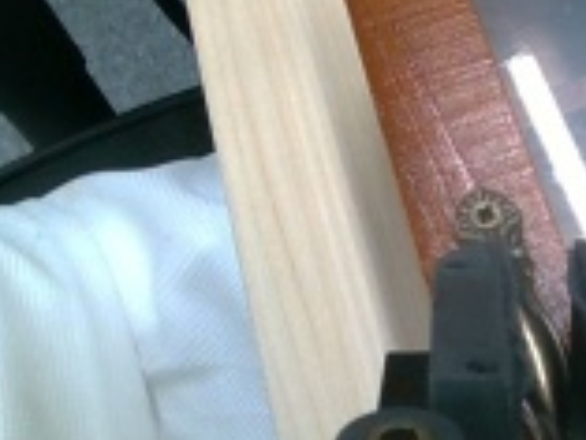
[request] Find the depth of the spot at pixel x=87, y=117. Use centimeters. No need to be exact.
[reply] 54 cm
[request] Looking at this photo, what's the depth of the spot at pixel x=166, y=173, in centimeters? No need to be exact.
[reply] 36 cm
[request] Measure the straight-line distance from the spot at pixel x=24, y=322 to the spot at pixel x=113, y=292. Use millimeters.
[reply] 36 mm
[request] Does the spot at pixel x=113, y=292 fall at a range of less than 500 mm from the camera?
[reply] Yes
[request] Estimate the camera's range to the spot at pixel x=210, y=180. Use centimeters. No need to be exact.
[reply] 35 cm
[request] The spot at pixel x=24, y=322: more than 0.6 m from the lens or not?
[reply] No
